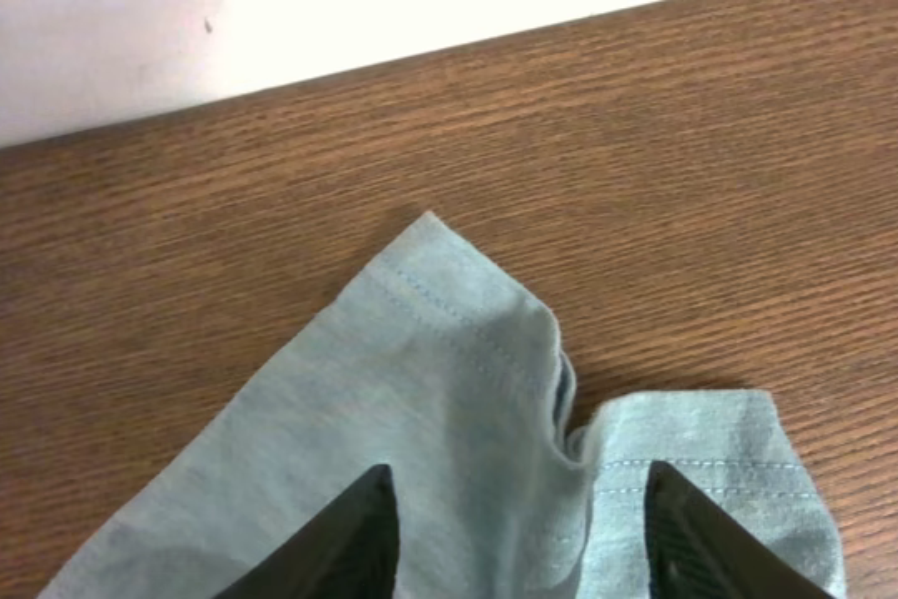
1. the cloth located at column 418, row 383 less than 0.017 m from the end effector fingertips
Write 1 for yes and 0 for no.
0
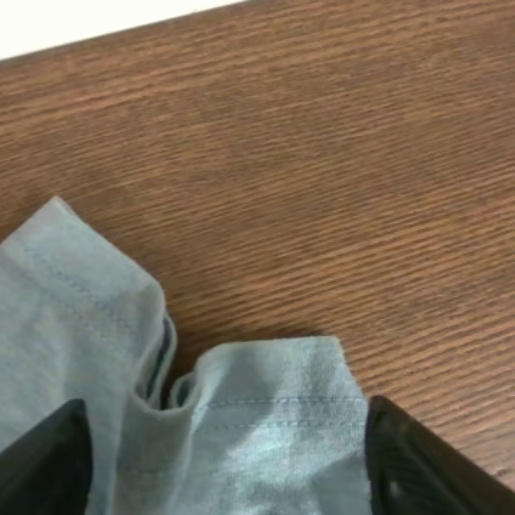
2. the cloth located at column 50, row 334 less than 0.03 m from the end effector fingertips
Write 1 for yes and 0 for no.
0
